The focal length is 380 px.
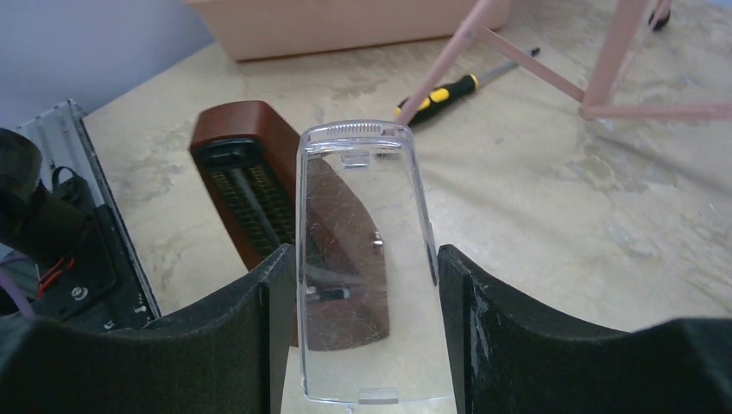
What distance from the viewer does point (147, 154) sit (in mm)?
485

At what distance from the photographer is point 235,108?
17.9cm

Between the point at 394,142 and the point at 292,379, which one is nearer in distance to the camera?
the point at 394,142

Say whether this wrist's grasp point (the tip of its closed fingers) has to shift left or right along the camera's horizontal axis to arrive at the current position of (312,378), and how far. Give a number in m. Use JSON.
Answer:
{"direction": "left", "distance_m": 0.020}

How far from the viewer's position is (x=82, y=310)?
364 mm

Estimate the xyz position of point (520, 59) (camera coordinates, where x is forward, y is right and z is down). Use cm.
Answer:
(31.4, 12.5, -13.0)

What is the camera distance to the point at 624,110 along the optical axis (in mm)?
317

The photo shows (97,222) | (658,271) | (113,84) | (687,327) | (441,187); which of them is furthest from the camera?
(113,84)

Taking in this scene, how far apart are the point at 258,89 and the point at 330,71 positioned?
0.10 meters

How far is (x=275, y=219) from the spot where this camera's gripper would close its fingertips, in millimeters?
73

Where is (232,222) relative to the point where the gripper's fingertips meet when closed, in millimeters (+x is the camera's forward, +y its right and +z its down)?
(52, -74, -10)

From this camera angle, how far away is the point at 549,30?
1.544 feet

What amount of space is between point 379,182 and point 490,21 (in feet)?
1.47

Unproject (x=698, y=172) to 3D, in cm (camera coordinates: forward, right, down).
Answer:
(32.9, 29.0, -3.6)

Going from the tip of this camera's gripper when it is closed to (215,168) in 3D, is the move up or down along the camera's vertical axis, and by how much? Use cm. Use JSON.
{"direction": "up", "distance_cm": 3.6}

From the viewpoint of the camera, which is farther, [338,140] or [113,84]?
[113,84]

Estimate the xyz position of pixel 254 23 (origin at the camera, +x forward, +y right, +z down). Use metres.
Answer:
(0.484, -0.155, -0.247)

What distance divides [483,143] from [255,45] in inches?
13.76

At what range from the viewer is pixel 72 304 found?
0.36 m

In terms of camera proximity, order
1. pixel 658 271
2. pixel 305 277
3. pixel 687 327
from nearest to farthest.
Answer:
1. pixel 687 327
2. pixel 305 277
3. pixel 658 271

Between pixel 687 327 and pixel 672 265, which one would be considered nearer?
pixel 687 327

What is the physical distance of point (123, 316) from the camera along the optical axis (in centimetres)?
35.7

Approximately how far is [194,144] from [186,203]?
0.29 metres

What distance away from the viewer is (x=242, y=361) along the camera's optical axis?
7.9cm

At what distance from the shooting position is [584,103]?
13.43 inches

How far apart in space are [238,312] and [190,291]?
0.32 metres

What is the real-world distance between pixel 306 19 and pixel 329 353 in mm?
454
